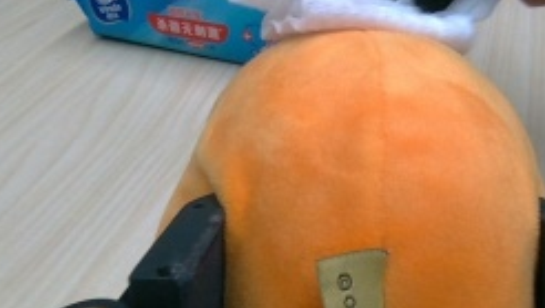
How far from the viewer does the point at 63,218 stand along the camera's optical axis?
24.8 cm

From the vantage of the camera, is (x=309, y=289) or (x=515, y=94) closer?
(x=309, y=289)

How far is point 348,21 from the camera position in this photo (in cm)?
11.1

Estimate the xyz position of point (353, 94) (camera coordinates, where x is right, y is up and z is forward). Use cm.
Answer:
(1.3, 1.0, 7.8)

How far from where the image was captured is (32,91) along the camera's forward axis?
1.110 ft

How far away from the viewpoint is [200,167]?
94mm

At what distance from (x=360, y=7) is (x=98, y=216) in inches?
7.19

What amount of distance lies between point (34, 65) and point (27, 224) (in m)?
0.159

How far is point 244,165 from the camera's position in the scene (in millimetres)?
82

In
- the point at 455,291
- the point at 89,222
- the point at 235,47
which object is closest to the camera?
the point at 455,291

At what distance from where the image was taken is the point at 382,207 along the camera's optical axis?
7.1 cm

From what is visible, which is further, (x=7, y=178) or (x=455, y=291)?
(x=7, y=178)

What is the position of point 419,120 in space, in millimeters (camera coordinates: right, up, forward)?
(23, 5, 74)

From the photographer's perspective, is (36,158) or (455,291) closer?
(455,291)

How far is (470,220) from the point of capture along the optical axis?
71mm

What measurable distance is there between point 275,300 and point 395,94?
3.8cm

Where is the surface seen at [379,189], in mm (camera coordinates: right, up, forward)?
(16, -5, 72)

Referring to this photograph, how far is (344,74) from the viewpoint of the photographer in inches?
3.17

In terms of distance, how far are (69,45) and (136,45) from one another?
2.00 inches

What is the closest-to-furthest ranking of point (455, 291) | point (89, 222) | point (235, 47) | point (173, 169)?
point (455, 291) → point (89, 222) → point (173, 169) → point (235, 47)

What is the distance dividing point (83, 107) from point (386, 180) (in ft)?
0.931

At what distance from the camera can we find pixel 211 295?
76 millimetres

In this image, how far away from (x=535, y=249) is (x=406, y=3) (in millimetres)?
70
